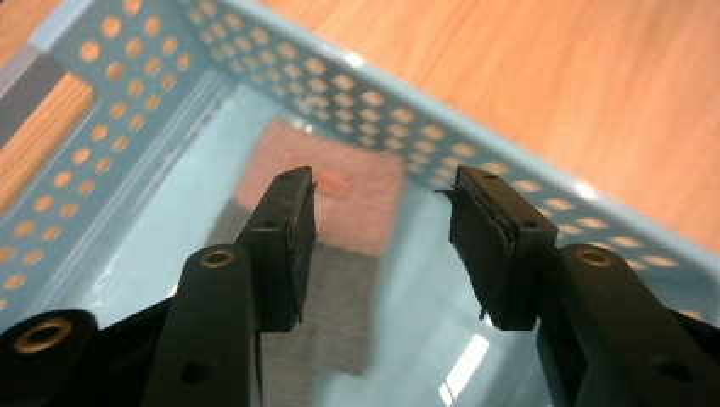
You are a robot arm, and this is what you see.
What depth would a depth sensor at the camera report for the light blue perforated basket at pixel column 408, row 128?
The light blue perforated basket at pixel column 408, row 128 lies at roughly 169 mm from the camera.

